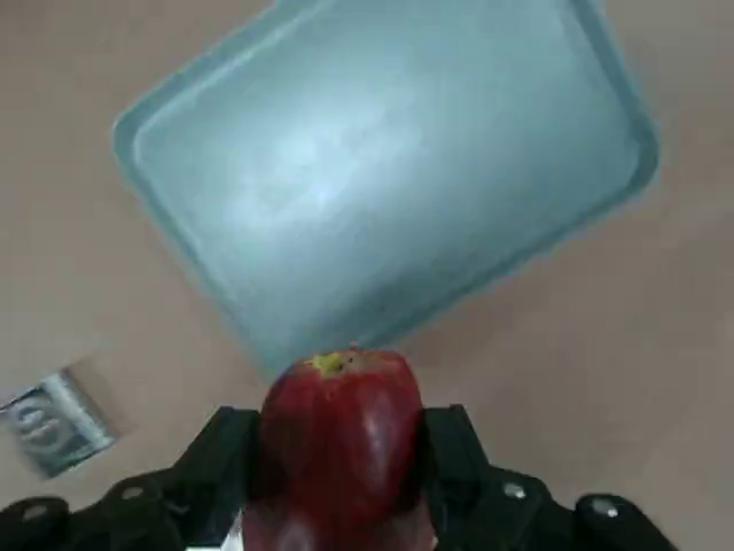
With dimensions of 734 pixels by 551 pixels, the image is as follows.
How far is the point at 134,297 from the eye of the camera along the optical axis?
0.35 metres

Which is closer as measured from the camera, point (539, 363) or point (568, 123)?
point (568, 123)

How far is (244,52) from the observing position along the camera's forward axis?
1.059ft

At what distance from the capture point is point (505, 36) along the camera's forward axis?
0.32m

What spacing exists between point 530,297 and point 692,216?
14.1 cm

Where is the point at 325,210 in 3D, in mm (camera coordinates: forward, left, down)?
(343, 35, -54)

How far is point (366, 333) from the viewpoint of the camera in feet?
1.18

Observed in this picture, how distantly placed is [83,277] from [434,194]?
11.25 inches

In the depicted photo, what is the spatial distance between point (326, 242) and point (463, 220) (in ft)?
0.35

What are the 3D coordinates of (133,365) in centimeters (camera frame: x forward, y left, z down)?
(36.5, 19.6, 7.1)

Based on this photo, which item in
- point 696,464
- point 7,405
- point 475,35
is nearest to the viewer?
point 475,35

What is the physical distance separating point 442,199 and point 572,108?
0.12 m

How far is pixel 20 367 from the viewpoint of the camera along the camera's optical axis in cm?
36.5

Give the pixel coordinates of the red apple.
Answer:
(340,437)

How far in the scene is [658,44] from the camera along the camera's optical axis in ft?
1.07

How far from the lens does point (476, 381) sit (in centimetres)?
36.9

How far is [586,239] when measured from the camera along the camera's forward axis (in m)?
0.35

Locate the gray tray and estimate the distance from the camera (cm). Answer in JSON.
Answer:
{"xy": [379, 161], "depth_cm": 33.7}
